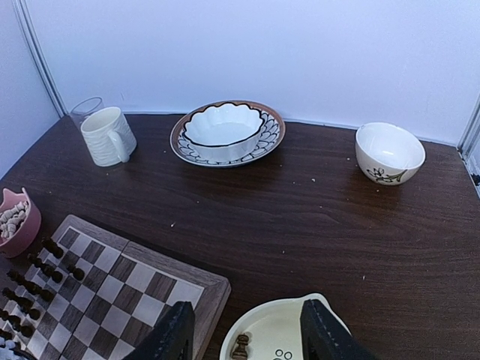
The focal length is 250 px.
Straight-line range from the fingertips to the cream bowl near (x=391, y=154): 40 cm.
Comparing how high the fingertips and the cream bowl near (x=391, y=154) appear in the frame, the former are lower.
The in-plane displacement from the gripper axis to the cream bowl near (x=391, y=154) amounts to 25 cm to the right and 3 cm down.
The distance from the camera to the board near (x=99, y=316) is 23 cm.
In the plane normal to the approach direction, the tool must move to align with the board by 17 cm to the left and 15 cm down.
